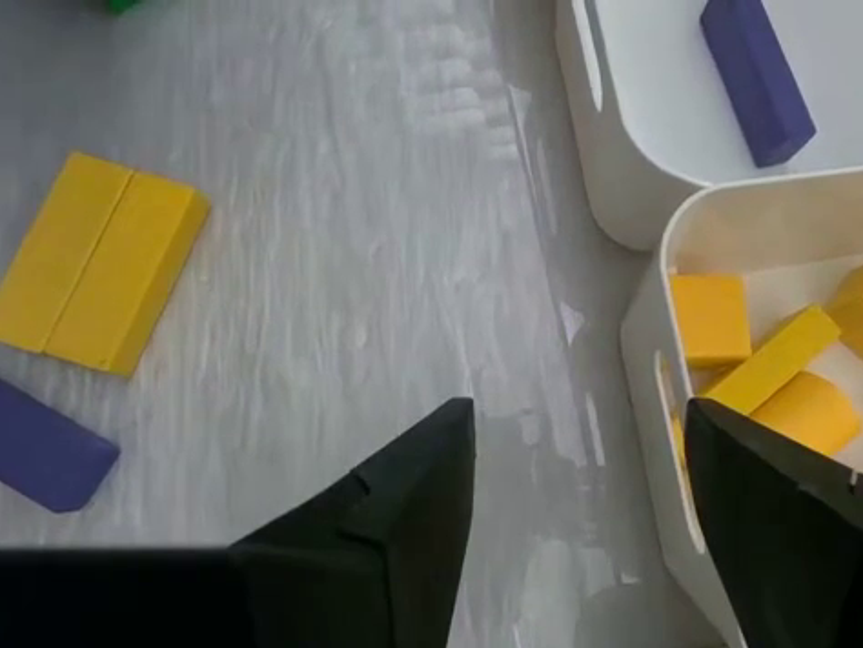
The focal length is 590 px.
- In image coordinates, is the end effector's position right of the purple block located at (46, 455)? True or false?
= true
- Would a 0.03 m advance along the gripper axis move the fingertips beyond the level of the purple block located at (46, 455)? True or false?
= false
